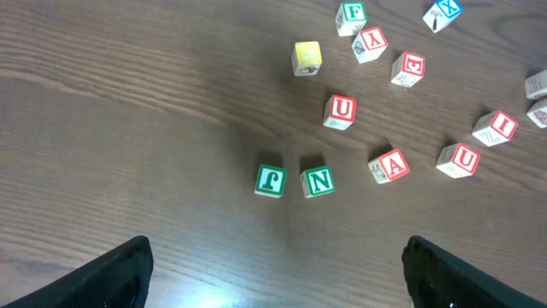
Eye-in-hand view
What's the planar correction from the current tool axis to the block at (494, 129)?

27.6 centimeters to the right; 5.1 centimeters down

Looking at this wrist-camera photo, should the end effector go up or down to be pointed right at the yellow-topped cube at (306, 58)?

Up

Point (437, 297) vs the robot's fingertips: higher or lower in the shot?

Lower

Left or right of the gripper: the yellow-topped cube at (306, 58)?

Right

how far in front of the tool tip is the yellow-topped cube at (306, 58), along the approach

29.3 centimeters

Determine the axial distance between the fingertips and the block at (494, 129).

25.4 centimeters

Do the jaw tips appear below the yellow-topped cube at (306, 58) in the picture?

Yes

